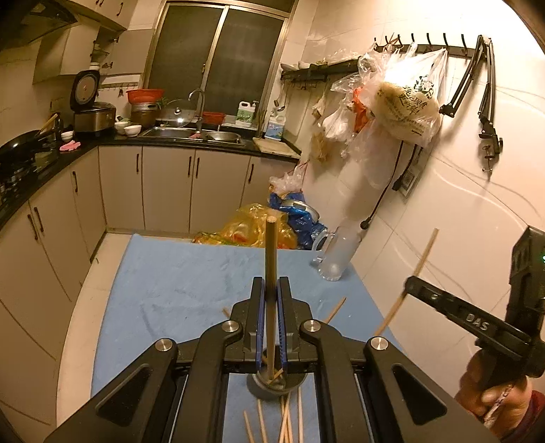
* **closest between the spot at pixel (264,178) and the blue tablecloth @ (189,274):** blue tablecloth @ (189,274)
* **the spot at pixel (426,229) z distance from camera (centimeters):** 54.8
